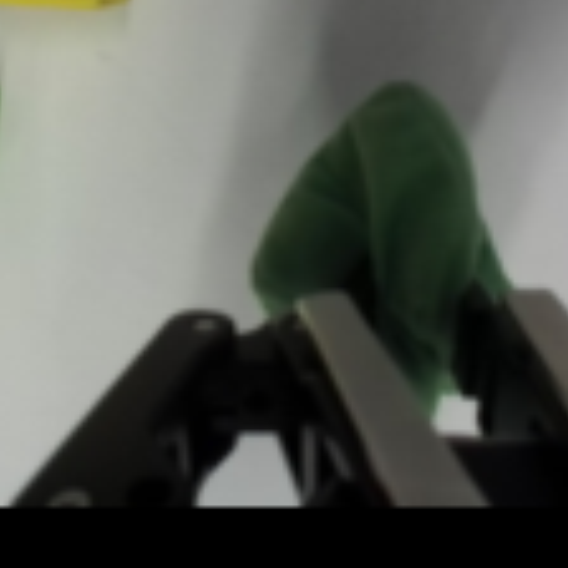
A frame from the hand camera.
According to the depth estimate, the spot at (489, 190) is 291 mm from the camera.
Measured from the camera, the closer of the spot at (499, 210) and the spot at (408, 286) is the spot at (408, 286).
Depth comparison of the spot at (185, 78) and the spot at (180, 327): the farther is the spot at (185, 78).
